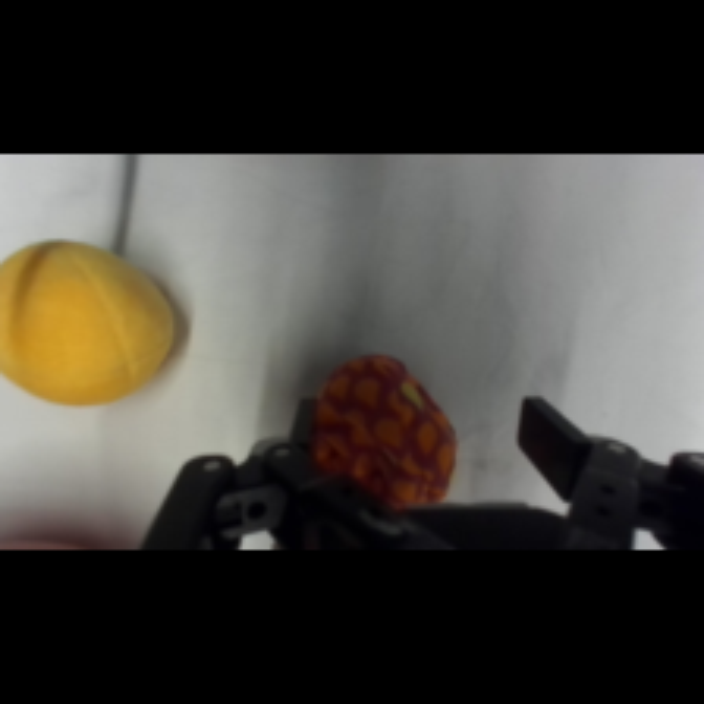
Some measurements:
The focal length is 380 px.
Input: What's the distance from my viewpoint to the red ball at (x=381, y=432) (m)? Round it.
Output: 0.15 m
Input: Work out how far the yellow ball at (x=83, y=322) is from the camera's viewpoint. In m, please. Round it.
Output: 0.14 m
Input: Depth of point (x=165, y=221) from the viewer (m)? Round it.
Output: 0.19 m
